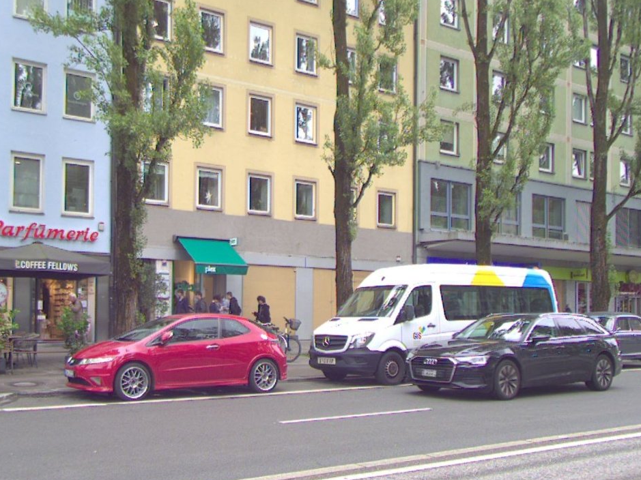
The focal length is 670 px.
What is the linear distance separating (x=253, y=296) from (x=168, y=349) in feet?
47.8

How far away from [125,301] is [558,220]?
92.3 feet

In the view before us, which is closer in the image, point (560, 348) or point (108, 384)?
point (108, 384)

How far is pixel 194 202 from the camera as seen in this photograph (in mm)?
24671

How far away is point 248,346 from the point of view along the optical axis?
40.3 feet

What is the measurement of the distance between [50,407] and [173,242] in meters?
14.8

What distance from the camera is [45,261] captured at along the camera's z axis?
14753 mm

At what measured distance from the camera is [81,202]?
2255 centimetres

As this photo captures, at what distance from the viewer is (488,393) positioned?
476 inches

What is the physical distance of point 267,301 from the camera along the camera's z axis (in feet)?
79.4

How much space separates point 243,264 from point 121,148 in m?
8.03

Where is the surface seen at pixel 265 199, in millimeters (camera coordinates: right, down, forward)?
(-2211, -1538, 26605)

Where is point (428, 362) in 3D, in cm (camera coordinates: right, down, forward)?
(197, 221, 1289)

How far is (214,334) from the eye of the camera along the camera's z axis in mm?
11896

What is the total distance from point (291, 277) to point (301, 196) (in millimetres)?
3580

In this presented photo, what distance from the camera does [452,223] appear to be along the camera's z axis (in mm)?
30416

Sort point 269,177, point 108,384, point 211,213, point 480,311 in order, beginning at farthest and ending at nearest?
1. point 269,177
2. point 211,213
3. point 480,311
4. point 108,384

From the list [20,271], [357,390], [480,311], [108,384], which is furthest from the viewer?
[20,271]

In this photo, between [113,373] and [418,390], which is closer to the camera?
[113,373]

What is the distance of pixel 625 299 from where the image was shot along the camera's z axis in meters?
42.2

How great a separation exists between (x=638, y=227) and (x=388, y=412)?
37537 millimetres

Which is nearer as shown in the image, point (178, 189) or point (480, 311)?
point (480, 311)

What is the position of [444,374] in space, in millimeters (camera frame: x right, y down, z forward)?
(2272, 2421, 12868)
